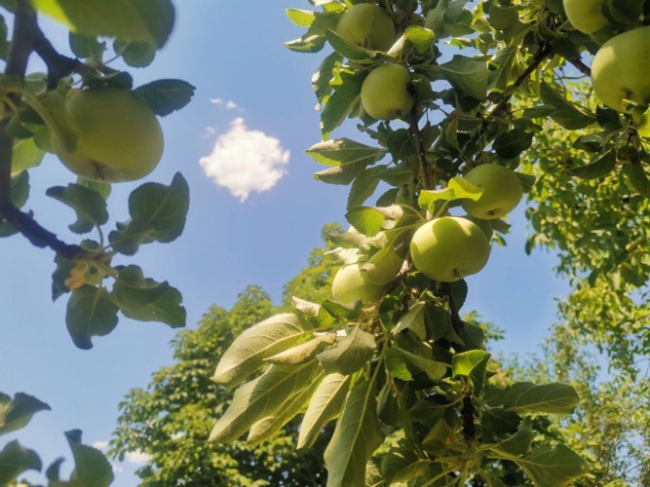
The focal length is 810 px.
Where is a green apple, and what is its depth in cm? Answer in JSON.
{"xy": [110, 135], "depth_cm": 49.5}
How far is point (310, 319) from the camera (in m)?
0.736
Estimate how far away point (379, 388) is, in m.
0.719
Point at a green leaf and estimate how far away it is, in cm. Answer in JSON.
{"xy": [263, 398], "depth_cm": 71.0}
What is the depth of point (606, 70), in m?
0.687
